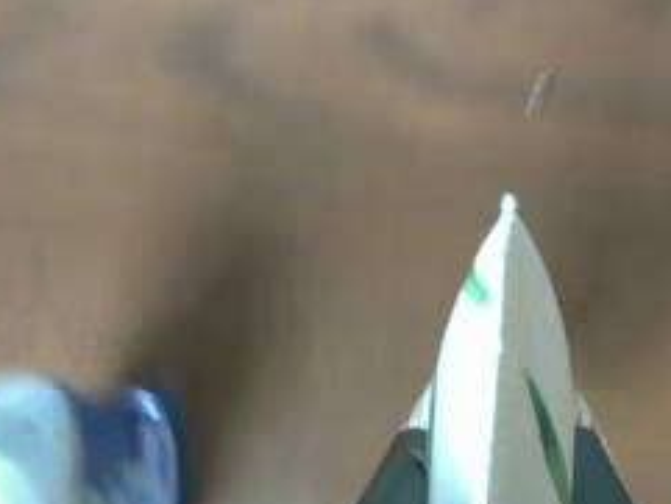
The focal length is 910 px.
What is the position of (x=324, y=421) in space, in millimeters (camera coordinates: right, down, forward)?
(-2, 62, 344)

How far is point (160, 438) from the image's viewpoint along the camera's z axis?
32.8 cm

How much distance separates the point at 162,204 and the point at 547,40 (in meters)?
0.167

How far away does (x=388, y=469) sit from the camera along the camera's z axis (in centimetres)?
8.4

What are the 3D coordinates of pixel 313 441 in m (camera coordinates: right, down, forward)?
(-0.006, 0.069, 0.343)

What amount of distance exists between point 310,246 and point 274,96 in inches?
2.56

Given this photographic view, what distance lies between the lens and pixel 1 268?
378mm

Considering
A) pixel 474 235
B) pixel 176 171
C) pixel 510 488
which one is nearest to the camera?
pixel 510 488

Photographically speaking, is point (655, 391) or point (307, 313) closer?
point (655, 391)

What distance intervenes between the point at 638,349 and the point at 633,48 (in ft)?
0.400

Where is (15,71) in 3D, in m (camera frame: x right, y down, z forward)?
(-0.130, -0.076, 0.395)

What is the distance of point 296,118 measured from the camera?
0.370 metres

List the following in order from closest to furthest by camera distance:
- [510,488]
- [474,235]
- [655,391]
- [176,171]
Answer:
[510,488] < [655,391] < [474,235] < [176,171]

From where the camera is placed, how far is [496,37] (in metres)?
0.362

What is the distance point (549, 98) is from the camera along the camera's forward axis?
1.157 ft

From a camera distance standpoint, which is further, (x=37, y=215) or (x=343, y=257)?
(x=37, y=215)

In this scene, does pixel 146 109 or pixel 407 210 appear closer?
pixel 407 210

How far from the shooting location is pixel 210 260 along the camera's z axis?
364 millimetres

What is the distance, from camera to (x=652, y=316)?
329mm

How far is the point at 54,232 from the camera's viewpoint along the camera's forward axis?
0.378 metres

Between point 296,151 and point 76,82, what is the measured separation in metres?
0.098

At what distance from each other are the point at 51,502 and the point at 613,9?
0.878 feet
